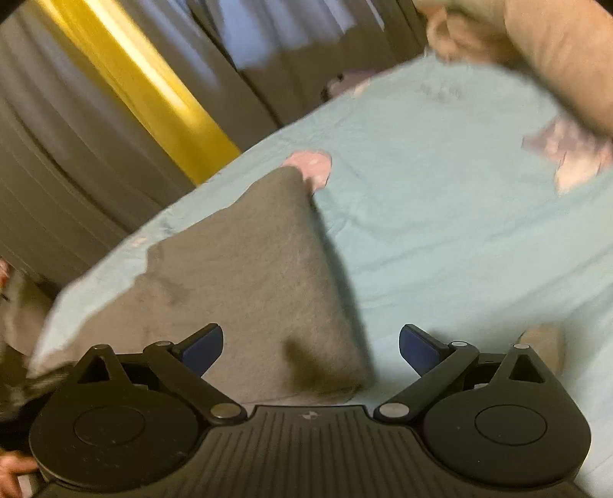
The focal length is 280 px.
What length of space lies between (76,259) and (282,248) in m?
1.696

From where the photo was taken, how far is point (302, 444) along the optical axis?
4.7 centimetres

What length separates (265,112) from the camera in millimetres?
1133

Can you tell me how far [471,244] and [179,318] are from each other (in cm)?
30.6

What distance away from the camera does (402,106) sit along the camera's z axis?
37.0cm

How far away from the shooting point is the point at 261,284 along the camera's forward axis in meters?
0.273

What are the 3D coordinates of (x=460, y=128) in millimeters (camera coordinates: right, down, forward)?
(181, -150, 283)

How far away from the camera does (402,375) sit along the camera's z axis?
0.176 meters

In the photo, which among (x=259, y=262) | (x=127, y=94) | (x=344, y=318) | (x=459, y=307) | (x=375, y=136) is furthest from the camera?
(x=127, y=94)

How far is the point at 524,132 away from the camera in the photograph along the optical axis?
0.232 metres

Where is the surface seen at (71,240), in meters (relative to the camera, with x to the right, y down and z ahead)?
(-1.337, -0.086, 1.233)

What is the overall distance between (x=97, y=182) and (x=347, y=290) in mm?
1424

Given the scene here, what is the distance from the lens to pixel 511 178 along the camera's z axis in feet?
0.695

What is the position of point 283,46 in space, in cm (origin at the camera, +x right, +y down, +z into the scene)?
(-10.1, -88.1, 98.2)

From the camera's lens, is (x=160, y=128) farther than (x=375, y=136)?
Yes

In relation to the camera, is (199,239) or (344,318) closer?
(344,318)

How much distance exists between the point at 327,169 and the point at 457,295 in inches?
9.28

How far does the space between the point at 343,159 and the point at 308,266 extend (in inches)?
6.90

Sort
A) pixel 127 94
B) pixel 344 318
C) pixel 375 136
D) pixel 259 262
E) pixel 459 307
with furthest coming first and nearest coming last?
pixel 127 94 → pixel 375 136 → pixel 259 262 → pixel 344 318 → pixel 459 307

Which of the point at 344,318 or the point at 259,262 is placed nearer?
the point at 344,318

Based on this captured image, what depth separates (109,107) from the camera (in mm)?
918

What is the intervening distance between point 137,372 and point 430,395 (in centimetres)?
8.5

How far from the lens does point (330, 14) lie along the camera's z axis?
2.985 feet
